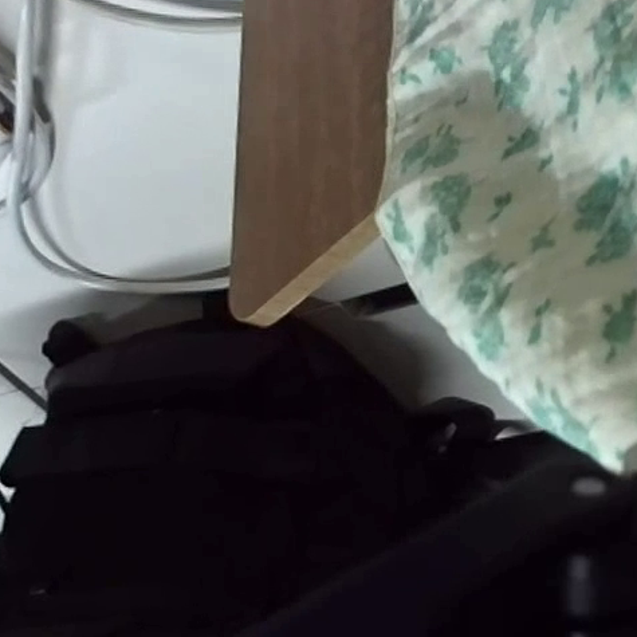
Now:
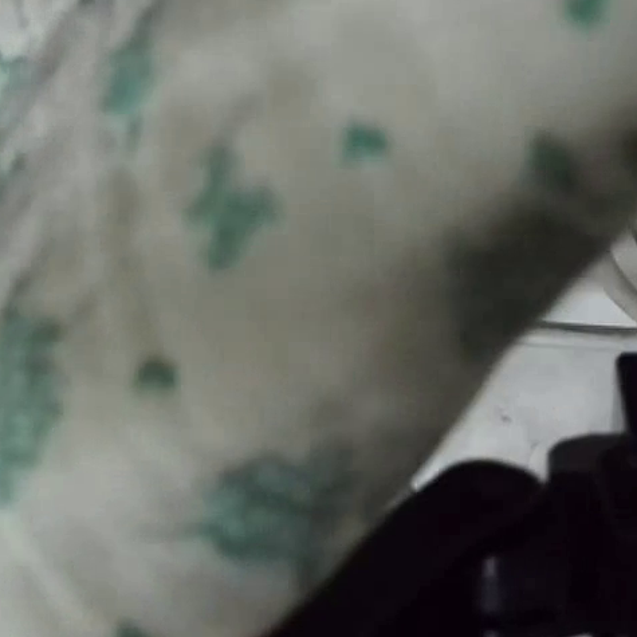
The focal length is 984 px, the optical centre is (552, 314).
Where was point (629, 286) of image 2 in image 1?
out of view
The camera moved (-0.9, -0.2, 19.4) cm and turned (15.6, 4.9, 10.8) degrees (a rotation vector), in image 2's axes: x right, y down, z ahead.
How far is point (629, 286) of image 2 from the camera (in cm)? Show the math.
In image 1: out of view, so can't triangulate
Depth ≈ 33.7 cm
